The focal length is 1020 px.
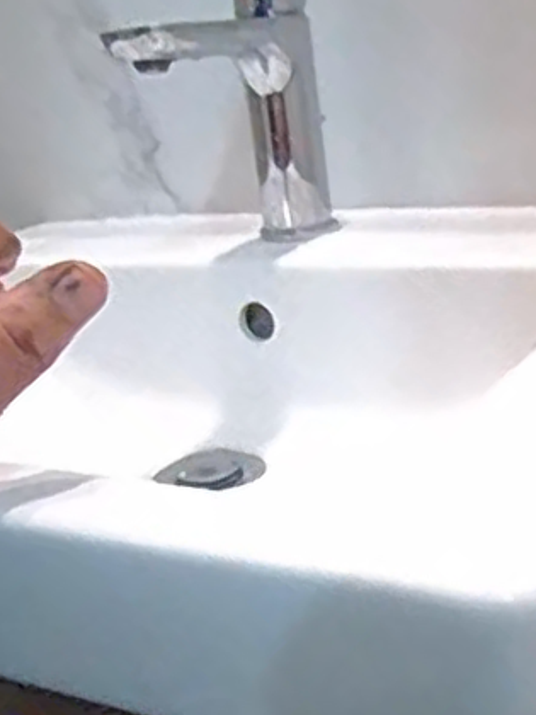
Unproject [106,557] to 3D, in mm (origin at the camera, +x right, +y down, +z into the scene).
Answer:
(-43, 53, 269)

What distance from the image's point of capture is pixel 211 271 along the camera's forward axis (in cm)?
60.4

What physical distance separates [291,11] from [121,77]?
0.219 meters

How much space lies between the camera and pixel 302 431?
591 millimetres

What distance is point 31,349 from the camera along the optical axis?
28.5 centimetres

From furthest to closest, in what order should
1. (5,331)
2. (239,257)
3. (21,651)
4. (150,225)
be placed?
(150,225), (239,257), (21,651), (5,331)

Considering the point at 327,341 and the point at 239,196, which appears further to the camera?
the point at 239,196

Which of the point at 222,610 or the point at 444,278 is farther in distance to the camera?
the point at 444,278

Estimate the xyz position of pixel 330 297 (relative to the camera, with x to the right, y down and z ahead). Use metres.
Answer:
(0.035, -0.033, 0.565)

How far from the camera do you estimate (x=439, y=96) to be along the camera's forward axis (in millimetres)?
663

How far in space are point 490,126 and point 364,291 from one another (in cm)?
16.6

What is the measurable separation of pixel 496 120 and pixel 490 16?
2.32 inches

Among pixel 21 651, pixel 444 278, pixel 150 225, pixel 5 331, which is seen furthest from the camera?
pixel 150 225

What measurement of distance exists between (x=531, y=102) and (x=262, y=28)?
0.173m

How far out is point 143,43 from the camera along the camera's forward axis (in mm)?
503

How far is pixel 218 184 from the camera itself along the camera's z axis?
0.763m

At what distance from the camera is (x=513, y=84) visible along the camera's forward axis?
0.630 meters

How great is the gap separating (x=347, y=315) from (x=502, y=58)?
0.650ft

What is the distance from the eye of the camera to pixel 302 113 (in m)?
0.598

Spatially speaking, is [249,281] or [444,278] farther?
[249,281]

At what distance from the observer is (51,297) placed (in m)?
0.288

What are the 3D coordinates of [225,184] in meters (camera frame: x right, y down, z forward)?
(-0.030, -0.124, 0.765)
